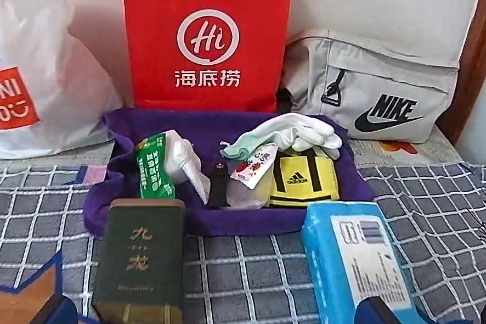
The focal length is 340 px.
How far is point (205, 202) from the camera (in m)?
0.412
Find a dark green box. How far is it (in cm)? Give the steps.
Position in the image: (140, 267)
Endpoints: (97, 263), (183, 264)
Span in pixels = sqrt((183 - 97)^2 + (264 - 263)^2) = 86 px
True span ≈ 7.9 cm
Distance = focal length * true span / span in pixels = 340 * 7.9 / 86 = 31.2 cm
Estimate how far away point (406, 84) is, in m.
0.486
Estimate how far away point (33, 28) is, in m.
0.313
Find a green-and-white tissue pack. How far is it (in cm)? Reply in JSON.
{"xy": [156, 173], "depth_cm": 41.6}
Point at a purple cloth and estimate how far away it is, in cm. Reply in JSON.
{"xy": [98, 208], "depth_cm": 35.9}
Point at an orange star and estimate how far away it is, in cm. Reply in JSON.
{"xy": [13, 305], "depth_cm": 30.6}
